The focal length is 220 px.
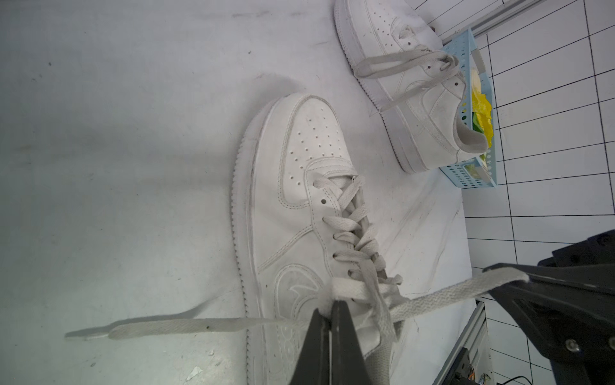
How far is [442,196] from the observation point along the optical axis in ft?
1.625

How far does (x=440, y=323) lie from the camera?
43.4 cm

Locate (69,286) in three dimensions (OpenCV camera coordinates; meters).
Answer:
(-0.136, 0.048, 0.117)

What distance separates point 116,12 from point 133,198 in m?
0.112

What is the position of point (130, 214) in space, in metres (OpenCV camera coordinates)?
(-0.119, 0.012, 0.136)

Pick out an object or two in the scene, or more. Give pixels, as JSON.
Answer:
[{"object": "folded lace strand", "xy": [349, 287]}]

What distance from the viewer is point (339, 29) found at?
0.916 ft

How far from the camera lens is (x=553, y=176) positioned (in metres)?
0.492

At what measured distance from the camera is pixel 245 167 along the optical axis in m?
0.167

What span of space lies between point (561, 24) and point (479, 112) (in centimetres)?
29.1

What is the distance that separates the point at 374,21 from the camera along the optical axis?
0.260m

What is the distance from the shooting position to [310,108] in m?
0.180

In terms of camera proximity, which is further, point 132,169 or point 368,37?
point 368,37

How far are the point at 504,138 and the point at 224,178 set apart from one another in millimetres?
682

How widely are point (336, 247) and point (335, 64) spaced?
23.3 centimetres

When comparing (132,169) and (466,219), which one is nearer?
(132,169)

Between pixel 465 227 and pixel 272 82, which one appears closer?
pixel 272 82

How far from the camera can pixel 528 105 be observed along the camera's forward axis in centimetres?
51.7
